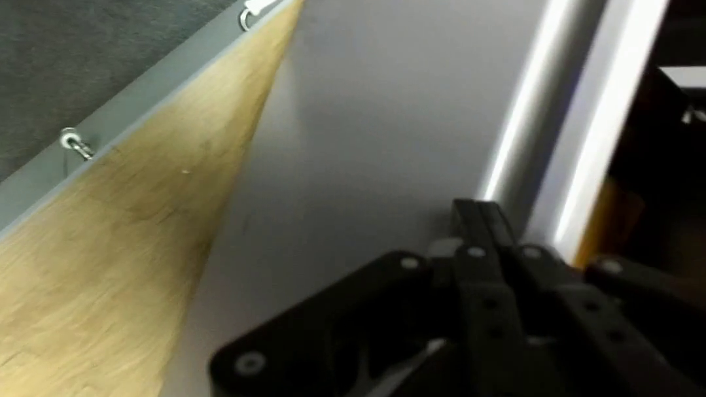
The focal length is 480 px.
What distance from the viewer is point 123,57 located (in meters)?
1.298

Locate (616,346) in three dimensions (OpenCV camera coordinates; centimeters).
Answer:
(5.0, 2.8, 8.9)

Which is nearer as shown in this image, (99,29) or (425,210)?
(425,210)

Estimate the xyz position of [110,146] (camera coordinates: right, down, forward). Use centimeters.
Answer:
(-20.6, -4.4, 42.1)

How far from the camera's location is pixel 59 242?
0.414m

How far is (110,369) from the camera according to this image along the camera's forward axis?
453 millimetres

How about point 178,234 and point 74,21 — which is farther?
point 74,21

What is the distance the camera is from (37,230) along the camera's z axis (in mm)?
407

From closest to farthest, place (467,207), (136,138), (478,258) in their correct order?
(478,258) → (467,207) → (136,138)

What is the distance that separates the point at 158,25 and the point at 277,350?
4.655ft

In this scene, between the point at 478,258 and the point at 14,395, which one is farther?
the point at 14,395

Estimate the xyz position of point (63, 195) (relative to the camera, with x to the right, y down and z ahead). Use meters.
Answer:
(-0.237, -0.003, 0.409)

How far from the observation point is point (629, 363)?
0.084 meters

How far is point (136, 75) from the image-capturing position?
1316 mm

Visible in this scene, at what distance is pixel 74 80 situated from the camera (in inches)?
49.62

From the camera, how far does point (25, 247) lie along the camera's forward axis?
405 mm

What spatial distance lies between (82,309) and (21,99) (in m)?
1.033

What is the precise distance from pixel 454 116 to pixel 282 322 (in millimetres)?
128

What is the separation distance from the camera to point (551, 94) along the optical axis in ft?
0.567

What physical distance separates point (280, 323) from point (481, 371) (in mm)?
39

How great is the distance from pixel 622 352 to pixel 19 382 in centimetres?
48.7

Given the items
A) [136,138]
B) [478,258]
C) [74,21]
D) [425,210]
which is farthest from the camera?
[74,21]

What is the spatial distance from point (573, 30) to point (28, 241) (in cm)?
42.6
